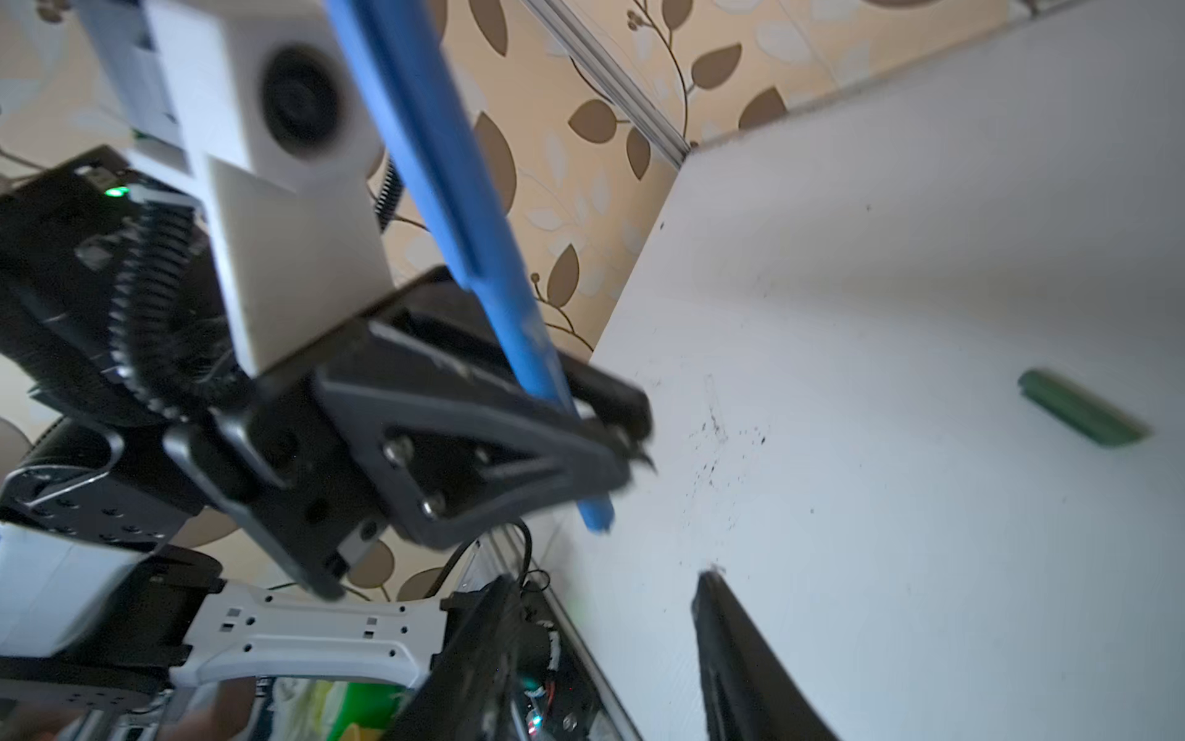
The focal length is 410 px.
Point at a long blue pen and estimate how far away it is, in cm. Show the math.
Pixel: (463, 202)
Edges: (424, 217), (493, 189)
Apparent span = √((493 - 424)² + (217 - 189)²) = 74 px
Real span ≈ 1.4 cm
Distance from the camera = focal length · real span / apparent span = 410 · 1.4 / 74 = 7.8 cm
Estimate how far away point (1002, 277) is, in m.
0.312
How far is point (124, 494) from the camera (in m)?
0.163
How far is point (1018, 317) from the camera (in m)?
0.294
